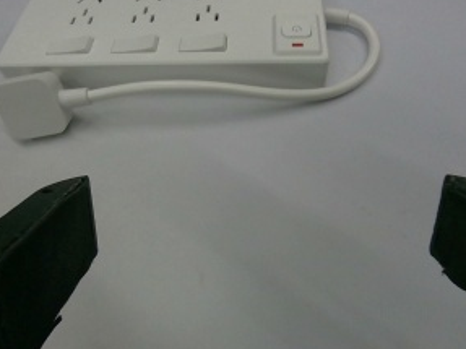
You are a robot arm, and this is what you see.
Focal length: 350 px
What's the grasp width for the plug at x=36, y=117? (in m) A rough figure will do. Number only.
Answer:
0.04
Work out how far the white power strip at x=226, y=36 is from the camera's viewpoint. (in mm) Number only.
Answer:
222
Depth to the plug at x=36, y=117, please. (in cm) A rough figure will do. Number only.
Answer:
21
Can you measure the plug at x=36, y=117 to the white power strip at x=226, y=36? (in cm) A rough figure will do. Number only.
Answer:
13
